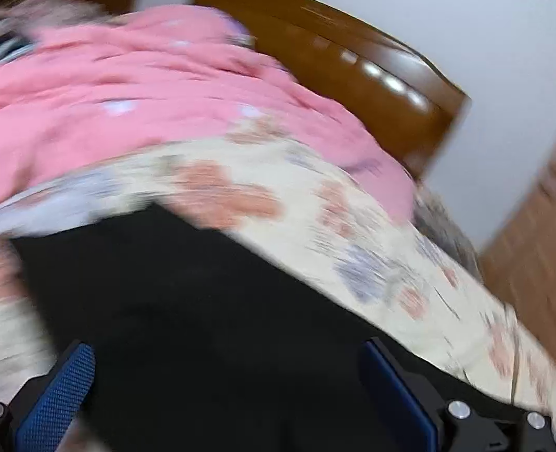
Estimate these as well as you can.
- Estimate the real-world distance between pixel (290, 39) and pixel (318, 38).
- roughly 0.16 metres
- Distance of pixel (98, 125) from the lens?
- roughly 0.42 metres
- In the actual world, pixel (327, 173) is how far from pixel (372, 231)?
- roughly 0.14 metres
